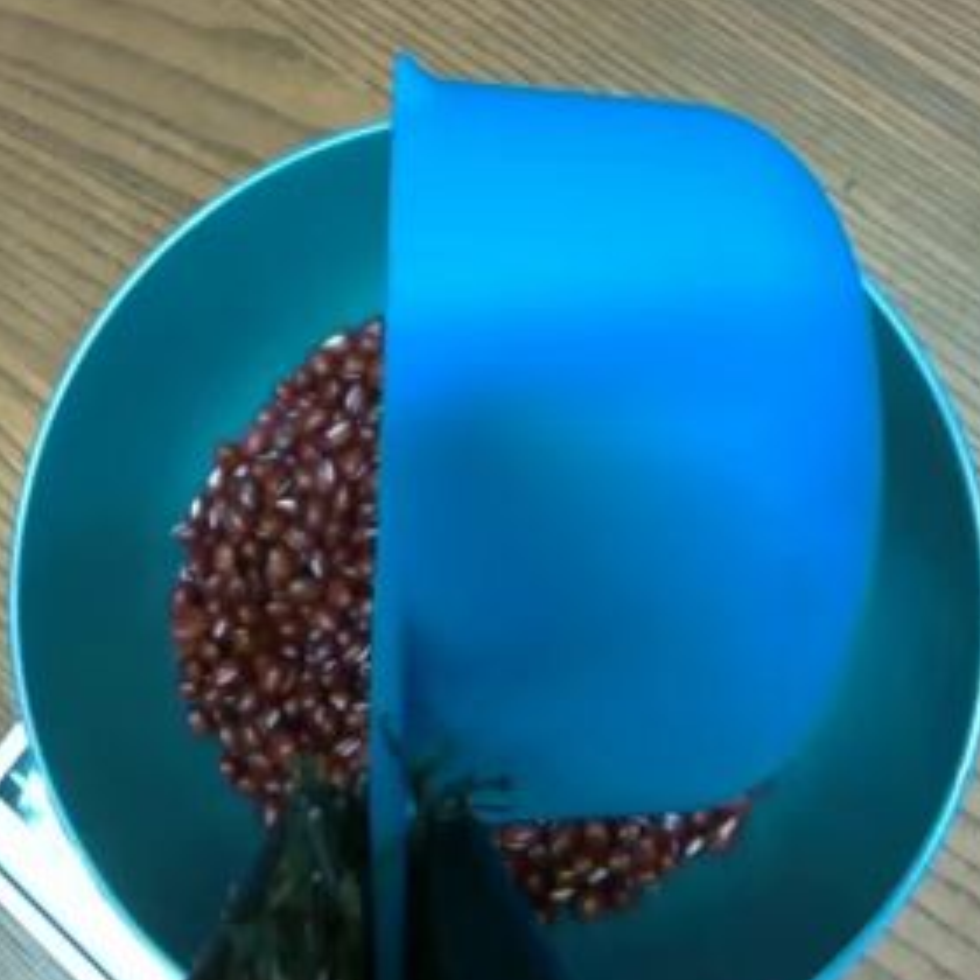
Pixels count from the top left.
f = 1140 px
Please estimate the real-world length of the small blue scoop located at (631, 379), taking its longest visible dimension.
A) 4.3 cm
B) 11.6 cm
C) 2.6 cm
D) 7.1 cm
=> D)
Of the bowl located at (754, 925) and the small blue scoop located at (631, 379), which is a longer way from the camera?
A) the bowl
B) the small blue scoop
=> A)
